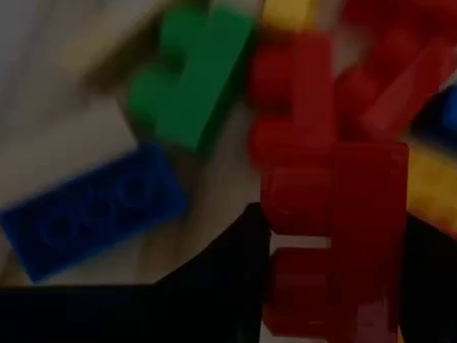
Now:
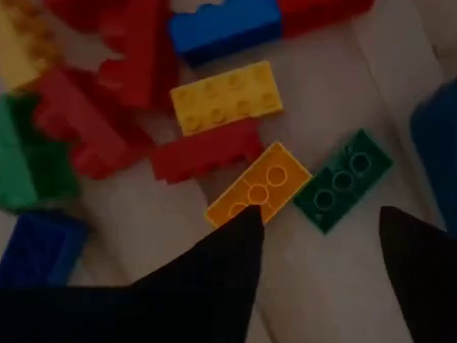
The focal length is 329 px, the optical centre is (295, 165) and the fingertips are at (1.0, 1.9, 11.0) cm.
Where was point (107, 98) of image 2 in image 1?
[348, 103]
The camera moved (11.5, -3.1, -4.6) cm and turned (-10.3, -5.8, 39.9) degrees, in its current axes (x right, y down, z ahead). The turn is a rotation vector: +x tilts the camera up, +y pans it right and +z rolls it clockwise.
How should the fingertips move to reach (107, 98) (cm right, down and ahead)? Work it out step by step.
Same point in image 1: (348, 103)
Lens distortion: small
With the camera's turn undone = (348, 103) rotated by (10.3, 5.8, -39.9) degrees = (307, 9)
Parallax in x = 307 - 107 = 200 px
Pixels from centre = 307 - 295 = 12 px
Depth = (focal length · move right - pixels from centre · move ahead) / parallax = (329 · 11.5 - 12 · (-4.6)) / 200 = (3783.5 - (-55.2)) / 200 = 3838.7 / 200 = 19.2 cm
Right of the camera = (x - centre x) · depth / focal length = (107 - 295) · 19.2 / 329 = -11.0 cm
Down from the camera = (y - centre y) · depth / focal length = (98 - 165) · 19.2 / 329 = -3.9 cm
Offset = (right, down, depth) - fingertips = (-11.0, -3.9, 19.2) - (1.0, 1.9, 11.0) = (-12.0, -5.8, 8.2) cm
Is that point where the fingertips would close? no
